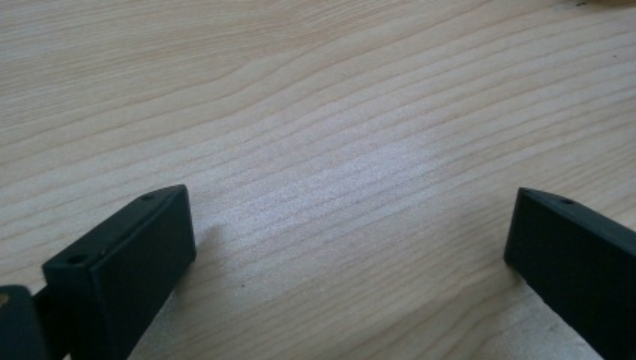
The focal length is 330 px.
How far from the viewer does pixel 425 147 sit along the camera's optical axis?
12.0 centimetres

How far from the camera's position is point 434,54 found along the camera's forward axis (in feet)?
0.454

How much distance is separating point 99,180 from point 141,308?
67 mm

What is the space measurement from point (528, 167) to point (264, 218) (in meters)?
0.096

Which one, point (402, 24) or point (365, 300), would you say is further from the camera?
point (402, 24)

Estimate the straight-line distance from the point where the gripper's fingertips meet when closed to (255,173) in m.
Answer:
0.033

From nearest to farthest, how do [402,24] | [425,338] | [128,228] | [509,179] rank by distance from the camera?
1. [128,228]
2. [425,338]
3. [509,179]
4. [402,24]

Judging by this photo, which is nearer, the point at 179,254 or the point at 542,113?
the point at 179,254

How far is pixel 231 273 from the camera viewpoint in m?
0.101

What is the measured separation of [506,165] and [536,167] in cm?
1.1

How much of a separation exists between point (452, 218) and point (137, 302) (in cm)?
9.3

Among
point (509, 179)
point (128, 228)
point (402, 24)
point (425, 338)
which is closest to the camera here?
point (128, 228)

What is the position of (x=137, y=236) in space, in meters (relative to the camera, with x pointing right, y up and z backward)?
(-0.036, -0.011, -0.064)

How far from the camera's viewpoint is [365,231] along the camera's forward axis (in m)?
0.107

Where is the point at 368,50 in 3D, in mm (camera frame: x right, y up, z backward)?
(21, 56, -139)

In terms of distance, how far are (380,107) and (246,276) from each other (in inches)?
3.10

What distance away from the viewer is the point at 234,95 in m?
0.128

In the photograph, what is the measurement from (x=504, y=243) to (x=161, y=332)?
11.0 centimetres

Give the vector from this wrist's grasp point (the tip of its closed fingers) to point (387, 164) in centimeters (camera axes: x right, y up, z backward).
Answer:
(1.5, 1.3, -0.3)

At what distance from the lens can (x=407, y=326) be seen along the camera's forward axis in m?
0.095

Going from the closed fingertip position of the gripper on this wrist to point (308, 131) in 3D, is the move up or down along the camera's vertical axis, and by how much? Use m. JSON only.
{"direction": "up", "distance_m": 0.026}

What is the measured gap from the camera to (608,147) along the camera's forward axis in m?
0.121

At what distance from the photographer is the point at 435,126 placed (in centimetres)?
12.4

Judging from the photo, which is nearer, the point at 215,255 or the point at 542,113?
the point at 215,255

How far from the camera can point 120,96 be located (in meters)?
0.126

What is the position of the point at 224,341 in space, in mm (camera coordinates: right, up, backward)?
(-27, -46, -93)

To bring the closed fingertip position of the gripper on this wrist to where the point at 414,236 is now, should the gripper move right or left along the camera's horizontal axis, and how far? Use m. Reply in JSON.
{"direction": "right", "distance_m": 0.022}
